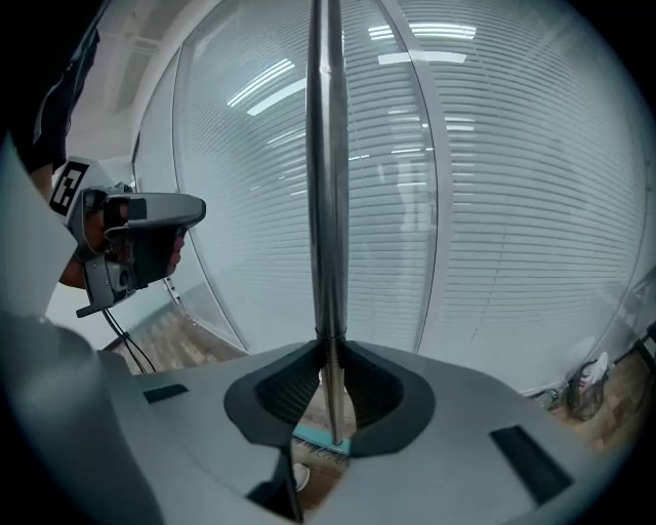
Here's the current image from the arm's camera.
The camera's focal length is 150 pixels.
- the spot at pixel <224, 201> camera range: 46.7 cm
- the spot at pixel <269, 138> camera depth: 33.1 cm
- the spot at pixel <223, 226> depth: 51.3 cm
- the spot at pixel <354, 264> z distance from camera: 38.6 cm
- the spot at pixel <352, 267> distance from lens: 39.0 cm
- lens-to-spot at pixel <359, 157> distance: 28.5 cm
